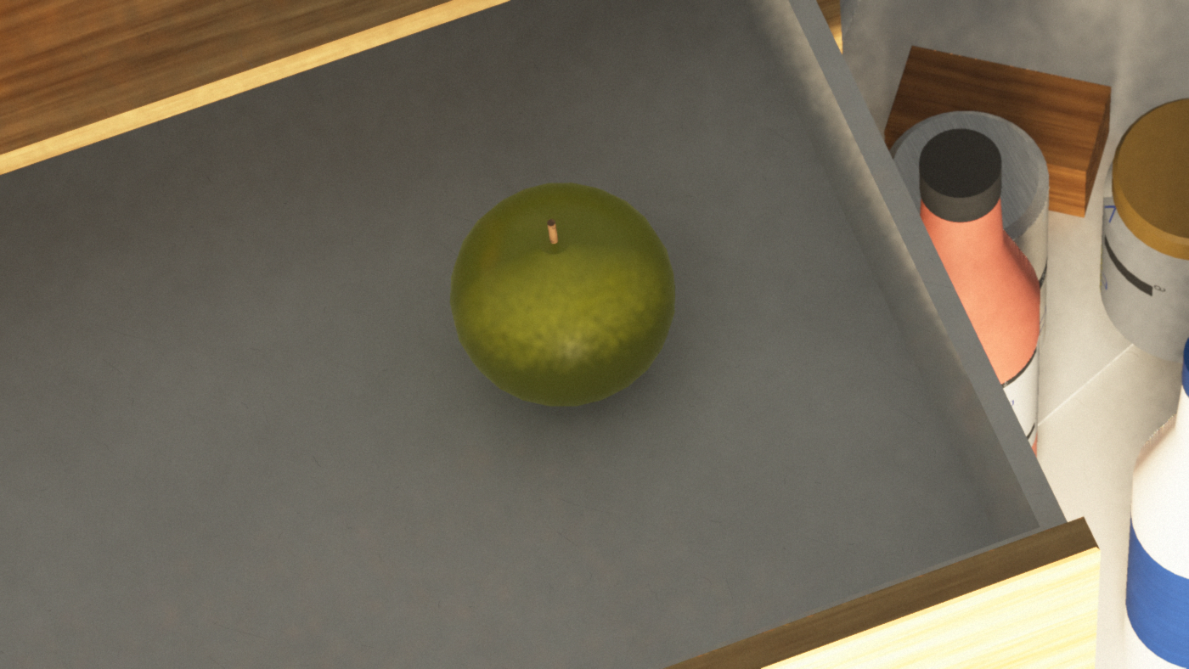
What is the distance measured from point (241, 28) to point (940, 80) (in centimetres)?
55.3

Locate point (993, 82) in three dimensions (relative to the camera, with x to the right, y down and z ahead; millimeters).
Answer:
(168, -106, 1835)

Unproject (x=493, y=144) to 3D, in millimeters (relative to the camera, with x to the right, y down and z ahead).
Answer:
(-33, -62, 1425)

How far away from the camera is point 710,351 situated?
54.29 inches

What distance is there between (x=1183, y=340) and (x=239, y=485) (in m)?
0.543

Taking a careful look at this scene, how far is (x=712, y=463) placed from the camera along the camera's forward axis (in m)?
1.358

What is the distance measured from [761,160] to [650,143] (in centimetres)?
3.7

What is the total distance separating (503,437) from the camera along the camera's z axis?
136.9cm

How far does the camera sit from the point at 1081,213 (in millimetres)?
1837

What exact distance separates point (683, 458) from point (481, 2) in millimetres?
155

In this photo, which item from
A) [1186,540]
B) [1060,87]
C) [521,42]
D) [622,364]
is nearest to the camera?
[622,364]

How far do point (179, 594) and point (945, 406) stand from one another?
24.4 cm

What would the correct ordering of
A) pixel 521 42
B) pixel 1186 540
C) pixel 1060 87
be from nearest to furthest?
1. pixel 521 42
2. pixel 1186 540
3. pixel 1060 87

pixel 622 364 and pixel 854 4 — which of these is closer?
pixel 622 364

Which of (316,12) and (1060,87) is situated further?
(1060,87)

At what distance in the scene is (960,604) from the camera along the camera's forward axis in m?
1.244

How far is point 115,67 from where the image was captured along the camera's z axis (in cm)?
134.3

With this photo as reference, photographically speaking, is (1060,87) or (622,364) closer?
(622,364)

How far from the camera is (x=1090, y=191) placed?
1.842 metres

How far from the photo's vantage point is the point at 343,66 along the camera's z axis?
144.5 centimetres

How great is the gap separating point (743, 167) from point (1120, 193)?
36.0 centimetres

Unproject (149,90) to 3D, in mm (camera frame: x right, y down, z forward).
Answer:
(-137, -75, 1338)

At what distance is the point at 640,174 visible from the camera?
1.415 m
